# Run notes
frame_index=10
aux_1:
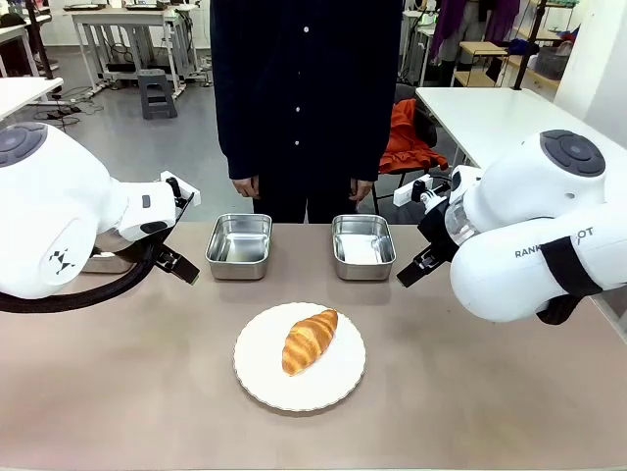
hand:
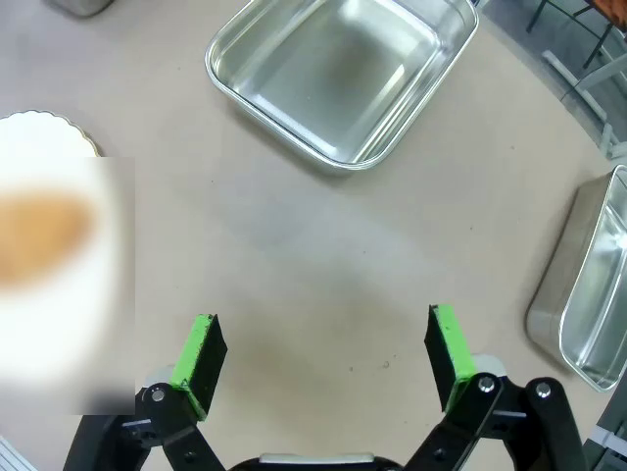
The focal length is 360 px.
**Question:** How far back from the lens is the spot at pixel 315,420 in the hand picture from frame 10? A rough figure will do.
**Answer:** 264 millimetres

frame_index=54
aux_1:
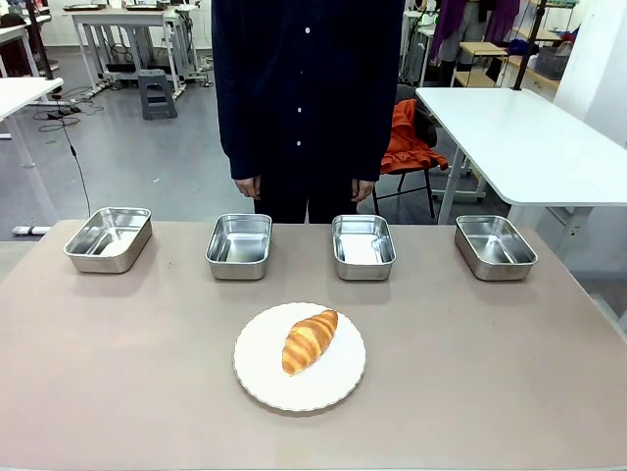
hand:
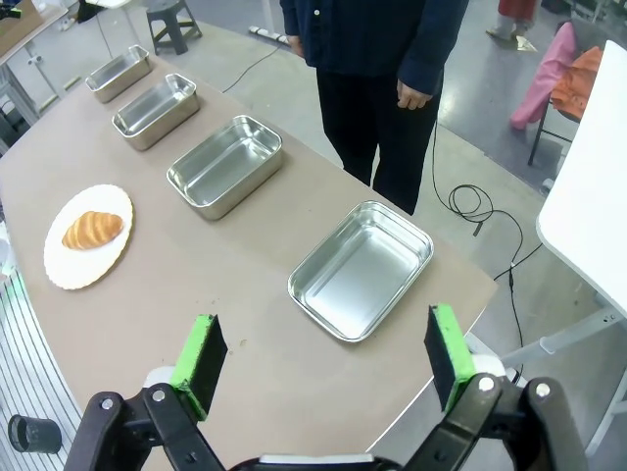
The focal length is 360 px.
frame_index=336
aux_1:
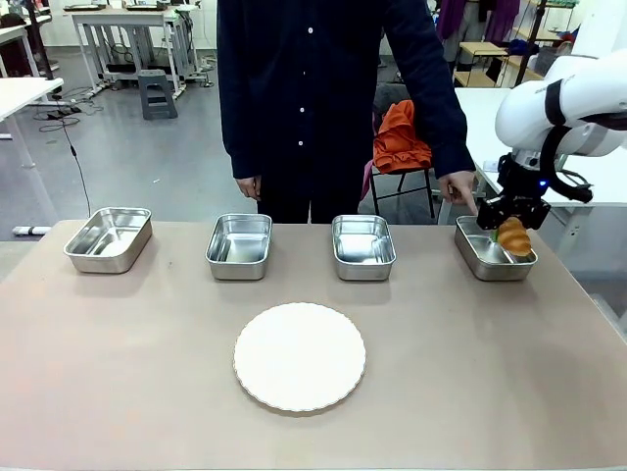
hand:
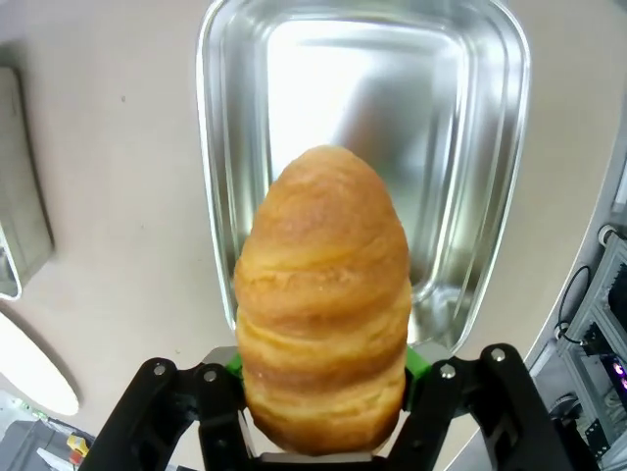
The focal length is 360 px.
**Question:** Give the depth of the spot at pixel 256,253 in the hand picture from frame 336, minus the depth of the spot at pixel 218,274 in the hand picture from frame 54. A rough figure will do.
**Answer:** -435 millimetres

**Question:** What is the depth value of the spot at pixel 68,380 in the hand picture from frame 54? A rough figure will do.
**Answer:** 464 millimetres

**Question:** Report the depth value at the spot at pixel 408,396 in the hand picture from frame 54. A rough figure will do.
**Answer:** 415 millimetres

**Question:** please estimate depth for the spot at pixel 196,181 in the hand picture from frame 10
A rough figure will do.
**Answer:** 286 millimetres

